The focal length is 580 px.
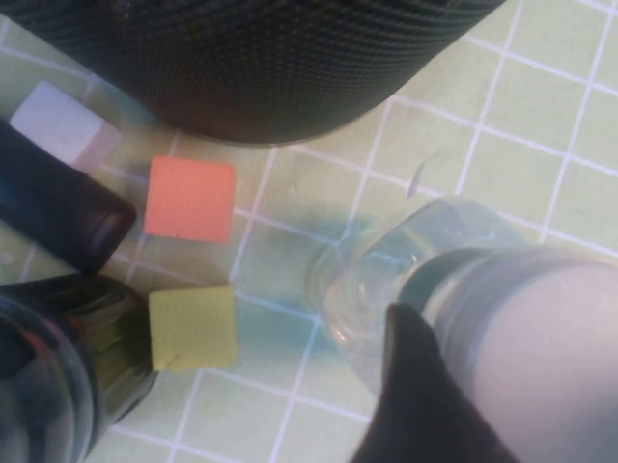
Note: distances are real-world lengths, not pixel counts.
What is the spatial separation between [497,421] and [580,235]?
249 millimetres

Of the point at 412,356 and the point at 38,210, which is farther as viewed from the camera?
the point at 38,210

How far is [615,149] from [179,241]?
0.758ft

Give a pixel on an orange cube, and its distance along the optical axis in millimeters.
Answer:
(190,199), 263 millimeters

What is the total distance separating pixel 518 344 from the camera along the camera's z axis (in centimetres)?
8.8

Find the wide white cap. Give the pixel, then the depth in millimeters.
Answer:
(561, 356), 88 millimeters

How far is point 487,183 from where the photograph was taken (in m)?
0.305

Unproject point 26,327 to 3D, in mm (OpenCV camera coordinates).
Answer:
(-77, 23, 162)

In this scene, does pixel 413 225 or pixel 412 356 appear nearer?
pixel 412 356

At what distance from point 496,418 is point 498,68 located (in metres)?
0.259

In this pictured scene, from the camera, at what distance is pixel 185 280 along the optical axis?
0.298 m

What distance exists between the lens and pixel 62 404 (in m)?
0.159

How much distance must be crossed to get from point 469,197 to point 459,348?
0.225 metres

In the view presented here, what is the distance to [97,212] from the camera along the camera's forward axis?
281mm

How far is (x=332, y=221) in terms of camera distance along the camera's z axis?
0.302 meters

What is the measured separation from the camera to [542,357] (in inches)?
3.47

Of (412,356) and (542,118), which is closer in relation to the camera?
(412,356)

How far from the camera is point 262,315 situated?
29.9 cm

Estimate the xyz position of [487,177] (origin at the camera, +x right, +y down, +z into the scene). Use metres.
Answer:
(0.093, -0.035, 0.305)
